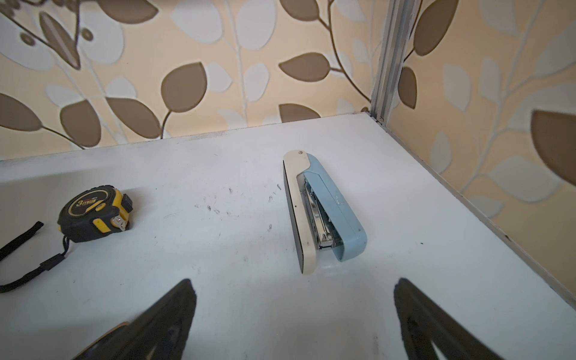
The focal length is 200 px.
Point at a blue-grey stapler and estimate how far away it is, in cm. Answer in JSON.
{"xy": [327, 226], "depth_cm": 20.7}
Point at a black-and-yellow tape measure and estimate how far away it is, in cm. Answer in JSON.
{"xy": [94, 215], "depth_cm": 22.7}
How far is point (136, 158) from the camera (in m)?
0.37
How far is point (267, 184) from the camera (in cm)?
30.0
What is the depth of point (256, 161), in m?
0.35
